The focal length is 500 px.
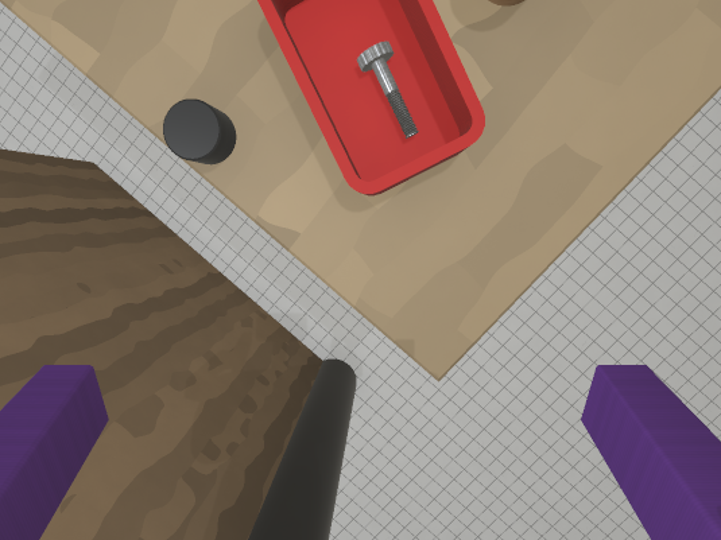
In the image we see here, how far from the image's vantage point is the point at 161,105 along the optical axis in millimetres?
286

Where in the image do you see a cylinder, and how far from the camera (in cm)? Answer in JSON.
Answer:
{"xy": [198, 132], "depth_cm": 25.9}

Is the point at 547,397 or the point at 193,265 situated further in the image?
the point at 547,397

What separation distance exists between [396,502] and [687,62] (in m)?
0.922

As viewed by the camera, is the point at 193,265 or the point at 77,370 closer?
the point at 77,370

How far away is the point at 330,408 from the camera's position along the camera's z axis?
2.400 feet

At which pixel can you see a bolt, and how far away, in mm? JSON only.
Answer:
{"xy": [387, 82], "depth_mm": 262}

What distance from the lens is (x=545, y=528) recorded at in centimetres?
97.4

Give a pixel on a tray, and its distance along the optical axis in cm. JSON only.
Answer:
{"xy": [330, 39], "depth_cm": 27.3}

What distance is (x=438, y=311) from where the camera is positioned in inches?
11.53

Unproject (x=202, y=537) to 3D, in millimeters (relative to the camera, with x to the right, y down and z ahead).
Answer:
(-131, 223, 407)

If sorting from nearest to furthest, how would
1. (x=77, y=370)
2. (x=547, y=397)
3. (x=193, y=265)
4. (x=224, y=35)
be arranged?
(x=77, y=370) → (x=224, y=35) → (x=193, y=265) → (x=547, y=397)

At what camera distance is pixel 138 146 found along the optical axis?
92.1 cm

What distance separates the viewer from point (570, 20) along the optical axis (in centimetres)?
26.9

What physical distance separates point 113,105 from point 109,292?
0.483 meters

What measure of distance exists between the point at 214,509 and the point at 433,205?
1.129 ft

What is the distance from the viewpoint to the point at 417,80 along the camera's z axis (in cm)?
27.4

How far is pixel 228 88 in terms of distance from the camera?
28.3 centimetres

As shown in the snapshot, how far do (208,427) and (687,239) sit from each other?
33.43 inches

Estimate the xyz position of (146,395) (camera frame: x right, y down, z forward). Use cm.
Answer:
(-22.0, 12.8, 49.9)
